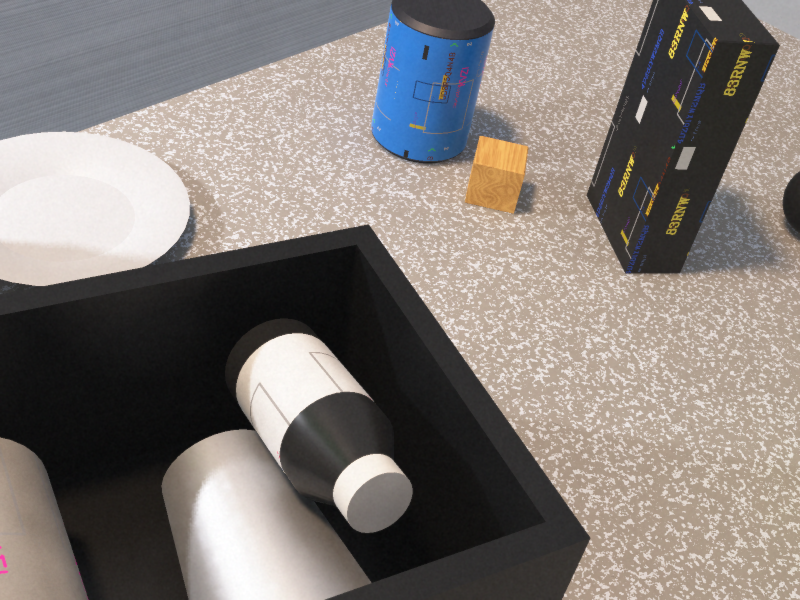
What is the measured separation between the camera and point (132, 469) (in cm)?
54.7

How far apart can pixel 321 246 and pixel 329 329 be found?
5.7 centimetres

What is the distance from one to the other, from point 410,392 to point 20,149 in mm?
361

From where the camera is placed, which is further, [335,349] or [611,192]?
[611,192]

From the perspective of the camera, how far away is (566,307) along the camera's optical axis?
700mm

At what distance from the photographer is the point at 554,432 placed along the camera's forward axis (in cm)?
61.6

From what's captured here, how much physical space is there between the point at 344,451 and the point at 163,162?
1.151 ft

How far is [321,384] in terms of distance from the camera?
18.22 inches

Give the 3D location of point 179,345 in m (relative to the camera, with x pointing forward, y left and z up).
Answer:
(0.513, 0.106, -0.022)

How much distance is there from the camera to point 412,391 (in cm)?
50.0

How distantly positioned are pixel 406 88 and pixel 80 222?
242 millimetres

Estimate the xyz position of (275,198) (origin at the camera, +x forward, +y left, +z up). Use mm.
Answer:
(737, 86, 70)

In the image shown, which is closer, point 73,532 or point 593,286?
point 73,532

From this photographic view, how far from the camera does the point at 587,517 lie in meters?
0.574

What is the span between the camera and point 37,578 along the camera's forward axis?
0.404 metres

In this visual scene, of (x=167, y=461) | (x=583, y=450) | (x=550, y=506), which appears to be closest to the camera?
(x=550, y=506)

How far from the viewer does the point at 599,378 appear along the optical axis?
655mm
